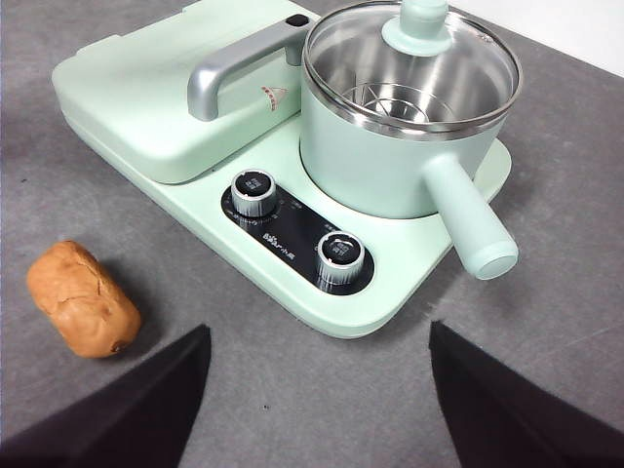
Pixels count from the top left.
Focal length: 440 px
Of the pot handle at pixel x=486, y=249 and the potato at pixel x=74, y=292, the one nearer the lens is the pot handle.
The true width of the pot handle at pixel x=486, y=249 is 29 millimetres.
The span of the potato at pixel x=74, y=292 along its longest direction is 90 millimetres.
